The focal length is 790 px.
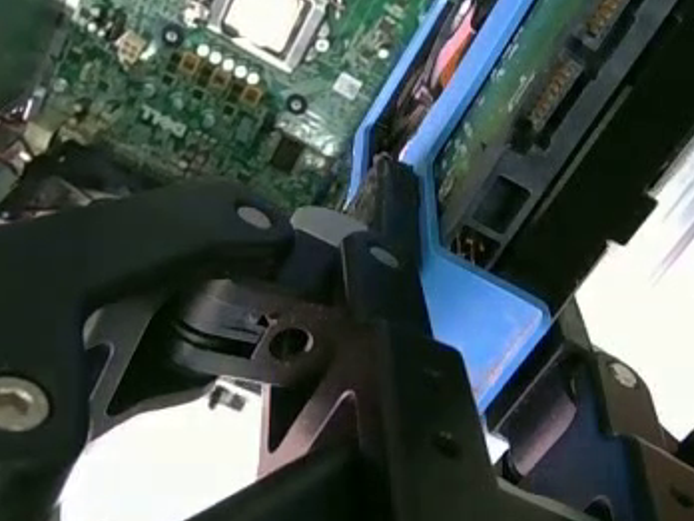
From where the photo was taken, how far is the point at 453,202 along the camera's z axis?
0.142 m

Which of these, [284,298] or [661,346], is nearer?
[284,298]

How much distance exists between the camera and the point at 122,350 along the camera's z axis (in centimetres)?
9.6

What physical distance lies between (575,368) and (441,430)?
5.1cm

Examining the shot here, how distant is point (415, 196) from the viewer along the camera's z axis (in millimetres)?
146

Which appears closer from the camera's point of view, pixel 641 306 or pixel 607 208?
pixel 607 208

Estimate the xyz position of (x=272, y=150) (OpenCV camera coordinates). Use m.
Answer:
(-0.042, -0.063, 0.462)

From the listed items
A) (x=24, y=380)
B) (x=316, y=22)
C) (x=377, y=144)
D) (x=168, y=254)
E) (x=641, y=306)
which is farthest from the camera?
(x=641, y=306)

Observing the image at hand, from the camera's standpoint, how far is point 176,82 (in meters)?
0.447

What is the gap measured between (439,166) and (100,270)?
0.273 feet

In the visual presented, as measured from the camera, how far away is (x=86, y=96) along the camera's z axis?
454 mm

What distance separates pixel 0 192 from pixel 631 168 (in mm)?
357

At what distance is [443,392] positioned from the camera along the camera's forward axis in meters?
0.089

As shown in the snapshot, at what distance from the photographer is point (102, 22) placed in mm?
433

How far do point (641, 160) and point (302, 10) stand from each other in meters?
0.322

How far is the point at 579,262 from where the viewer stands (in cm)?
13.5

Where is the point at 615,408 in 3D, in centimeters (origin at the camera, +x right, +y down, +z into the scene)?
(3.9, 2.2, 11.2)

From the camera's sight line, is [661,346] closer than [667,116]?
No

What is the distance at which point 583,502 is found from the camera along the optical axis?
0.336ft

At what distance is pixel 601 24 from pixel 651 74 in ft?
0.036

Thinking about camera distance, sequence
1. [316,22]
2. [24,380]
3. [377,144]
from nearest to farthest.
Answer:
[24,380] < [377,144] < [316,22]

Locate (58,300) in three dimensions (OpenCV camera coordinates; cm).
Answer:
(-2.9, 0.4, 8.2)
